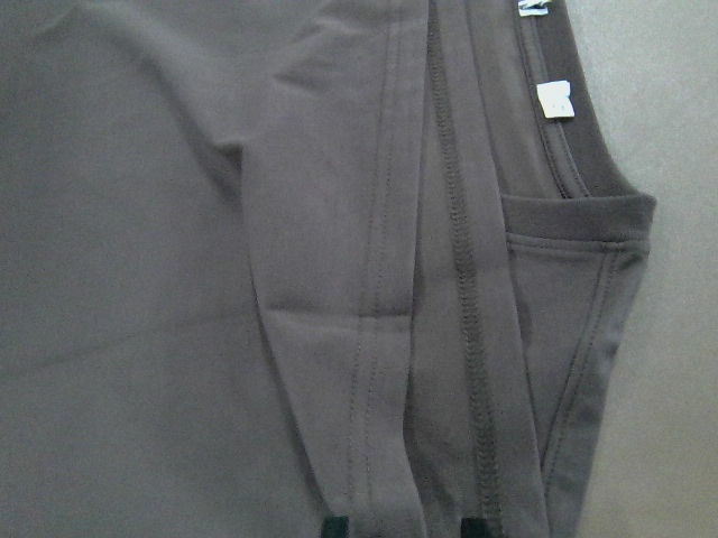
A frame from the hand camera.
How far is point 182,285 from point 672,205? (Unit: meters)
0.208 meters
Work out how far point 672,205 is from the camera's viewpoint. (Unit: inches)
7.8 inches
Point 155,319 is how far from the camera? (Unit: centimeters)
23.6 centimeters
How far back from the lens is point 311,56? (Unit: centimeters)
26.8 centimeters
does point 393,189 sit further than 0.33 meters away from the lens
Nope
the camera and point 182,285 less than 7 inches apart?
Nope
